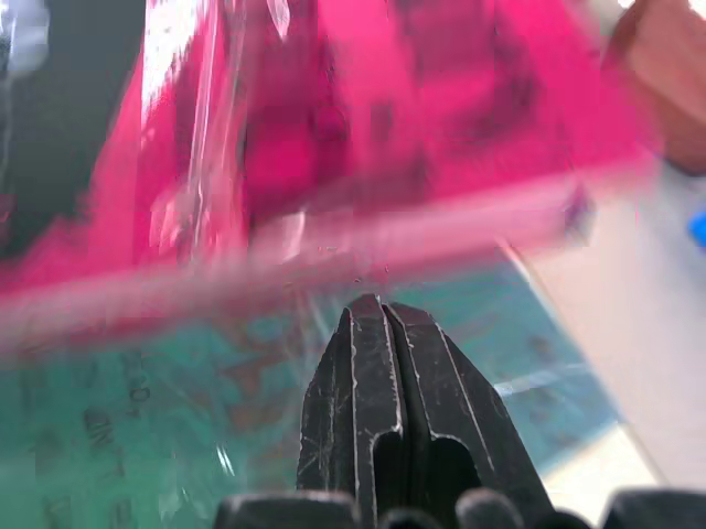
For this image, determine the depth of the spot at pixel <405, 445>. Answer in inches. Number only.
2.4
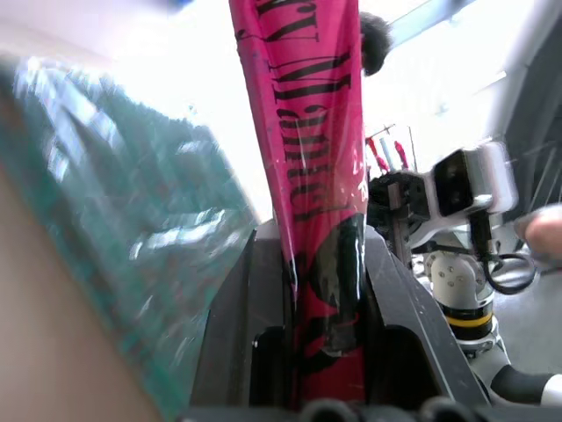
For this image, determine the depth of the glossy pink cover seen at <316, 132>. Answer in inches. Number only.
2.7
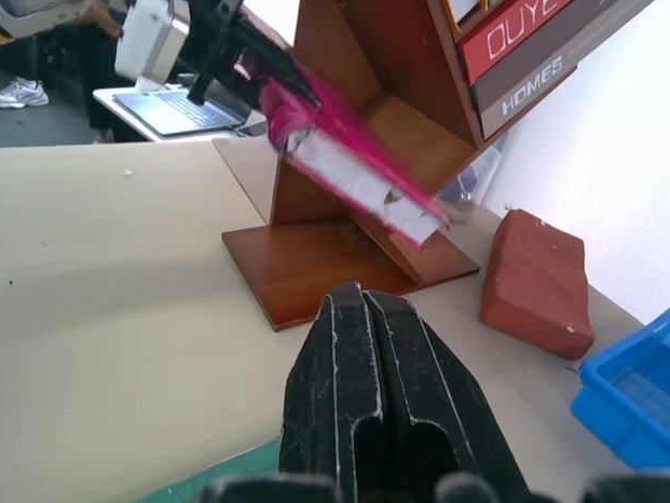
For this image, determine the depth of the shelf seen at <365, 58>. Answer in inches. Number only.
17.0
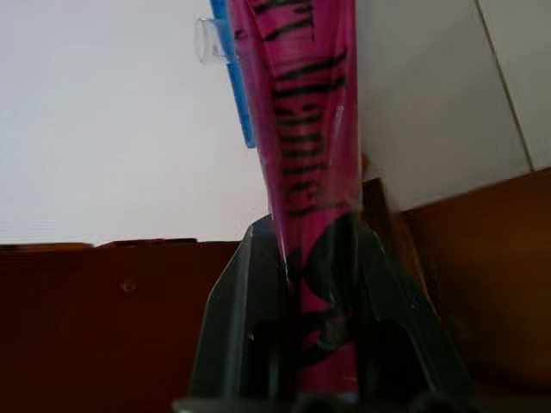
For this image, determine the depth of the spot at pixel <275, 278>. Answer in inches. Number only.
2.5
